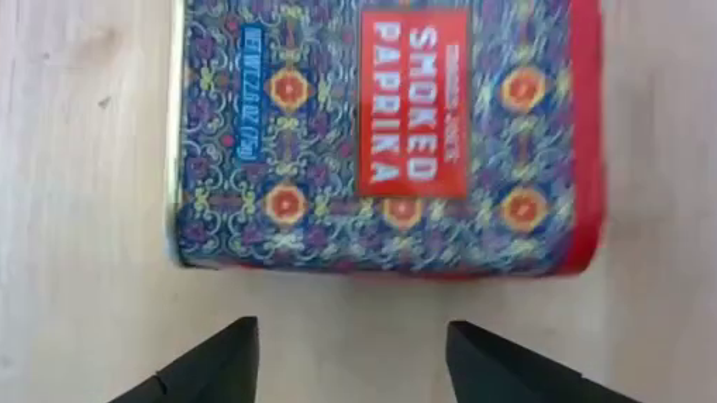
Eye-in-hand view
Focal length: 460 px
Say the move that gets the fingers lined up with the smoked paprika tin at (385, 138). 4 mm right, 47 mm up
